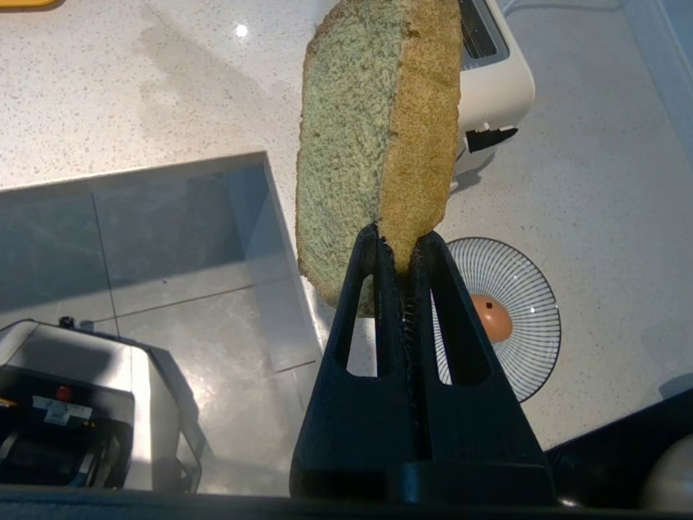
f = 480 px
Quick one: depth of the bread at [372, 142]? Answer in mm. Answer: It's about 133 mm away.
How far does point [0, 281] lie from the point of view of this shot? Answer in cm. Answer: I'd estimate 119.4 cm.
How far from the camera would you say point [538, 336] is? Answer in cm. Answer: 52.7 cm.
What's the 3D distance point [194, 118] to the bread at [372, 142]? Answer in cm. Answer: I get 42.9 cm.
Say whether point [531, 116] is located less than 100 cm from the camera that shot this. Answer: Yes.
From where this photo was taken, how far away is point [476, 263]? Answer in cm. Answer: That's 53.1 cm.
